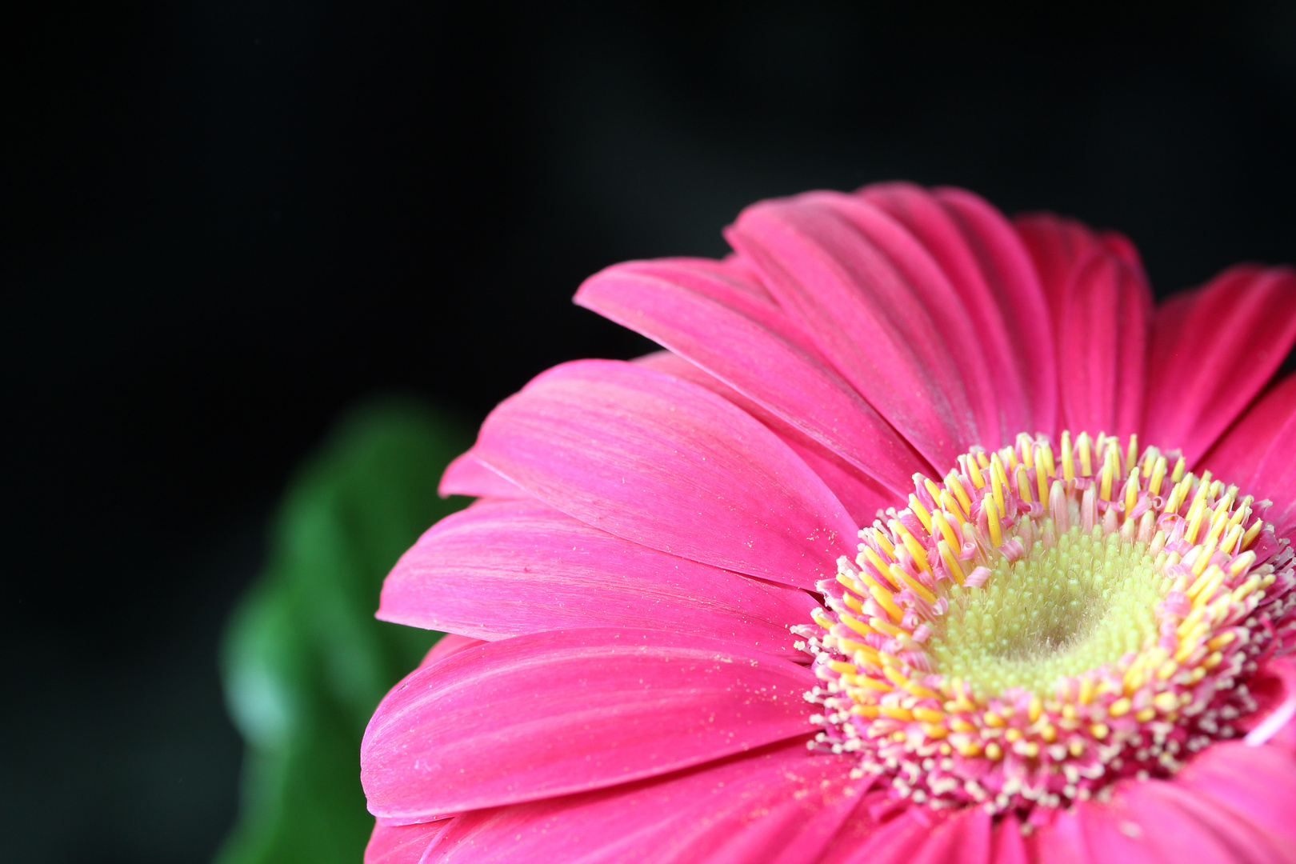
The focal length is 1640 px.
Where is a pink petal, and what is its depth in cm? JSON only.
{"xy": [570, 718], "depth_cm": 9.4}
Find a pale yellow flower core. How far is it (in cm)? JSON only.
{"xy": [1046, 623], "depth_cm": 11.0}
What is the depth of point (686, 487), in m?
0.11
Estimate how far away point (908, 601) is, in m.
0.11
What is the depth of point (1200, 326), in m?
0.12
